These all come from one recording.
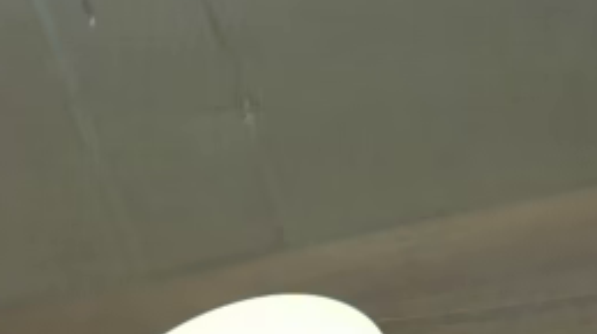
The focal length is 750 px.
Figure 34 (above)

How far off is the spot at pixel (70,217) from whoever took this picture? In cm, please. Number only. 69.3
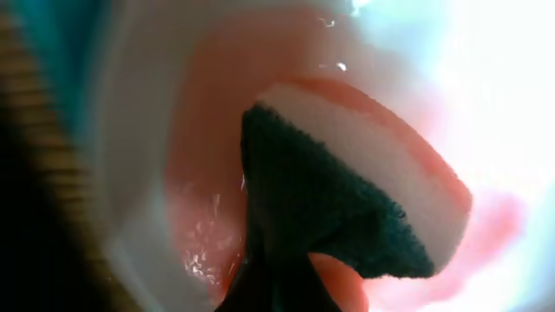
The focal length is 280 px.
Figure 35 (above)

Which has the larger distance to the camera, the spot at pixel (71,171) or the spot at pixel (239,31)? spot at pixel (71,171)
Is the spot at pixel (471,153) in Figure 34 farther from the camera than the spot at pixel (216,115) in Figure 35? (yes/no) yes
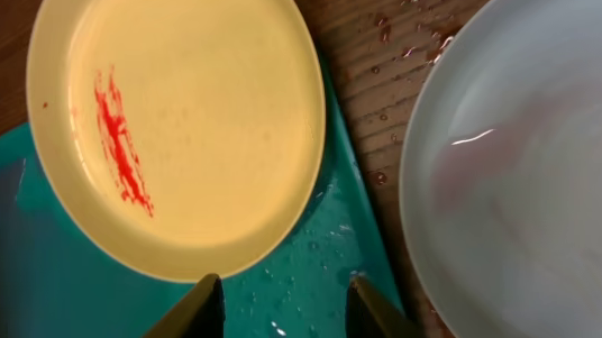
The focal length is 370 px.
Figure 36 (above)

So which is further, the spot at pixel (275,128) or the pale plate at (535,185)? spot at pixel (275,128)
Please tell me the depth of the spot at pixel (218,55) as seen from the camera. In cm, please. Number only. 19.5
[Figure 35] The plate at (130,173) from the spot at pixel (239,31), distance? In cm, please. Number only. 6.2
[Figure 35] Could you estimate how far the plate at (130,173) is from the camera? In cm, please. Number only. 9.8
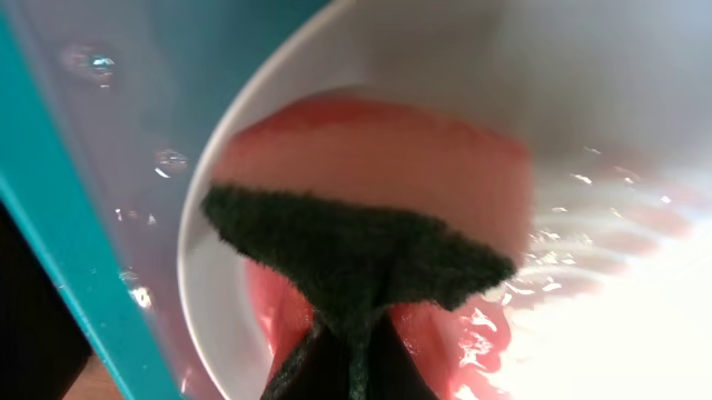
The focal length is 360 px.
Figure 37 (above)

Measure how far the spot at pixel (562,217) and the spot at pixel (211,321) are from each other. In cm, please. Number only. 10.6
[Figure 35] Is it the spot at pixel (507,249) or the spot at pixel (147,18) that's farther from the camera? spot at pixel (507,249)
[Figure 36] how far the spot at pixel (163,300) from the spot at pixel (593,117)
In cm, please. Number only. 24.1
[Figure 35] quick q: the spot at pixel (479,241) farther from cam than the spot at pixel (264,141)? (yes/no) yes
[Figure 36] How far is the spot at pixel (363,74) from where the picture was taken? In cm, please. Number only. 18.0
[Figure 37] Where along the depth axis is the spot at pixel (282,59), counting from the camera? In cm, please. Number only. 7.3
